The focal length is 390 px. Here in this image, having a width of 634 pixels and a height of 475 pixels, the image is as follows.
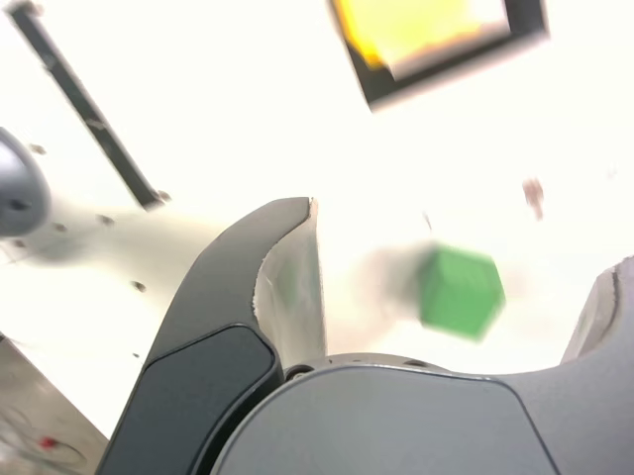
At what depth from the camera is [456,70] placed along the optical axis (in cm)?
20.7

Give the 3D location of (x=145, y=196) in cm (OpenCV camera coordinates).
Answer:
(-12.9, -3.2, 29.4)

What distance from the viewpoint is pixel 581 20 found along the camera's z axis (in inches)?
7.30

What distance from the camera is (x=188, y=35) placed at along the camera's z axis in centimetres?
22.7

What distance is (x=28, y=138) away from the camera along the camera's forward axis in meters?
0.289

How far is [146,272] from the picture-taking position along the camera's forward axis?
1.104 ft

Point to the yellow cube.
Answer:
[406,25]

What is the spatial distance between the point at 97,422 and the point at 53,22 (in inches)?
18.34

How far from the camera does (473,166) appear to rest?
231 millimetres

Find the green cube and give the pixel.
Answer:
(458, 291)

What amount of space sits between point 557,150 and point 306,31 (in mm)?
156

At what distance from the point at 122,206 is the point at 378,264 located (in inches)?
8.06

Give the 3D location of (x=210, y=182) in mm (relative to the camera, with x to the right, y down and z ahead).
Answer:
(-74, -40, 275)

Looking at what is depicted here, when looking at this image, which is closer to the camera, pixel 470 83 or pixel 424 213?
pixel 470 83

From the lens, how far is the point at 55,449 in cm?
222.3

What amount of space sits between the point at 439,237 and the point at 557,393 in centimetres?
21.2

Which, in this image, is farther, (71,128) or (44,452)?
(44,452)

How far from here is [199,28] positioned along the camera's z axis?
8.81 inches

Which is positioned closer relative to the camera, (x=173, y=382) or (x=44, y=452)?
(x=173, y=382)
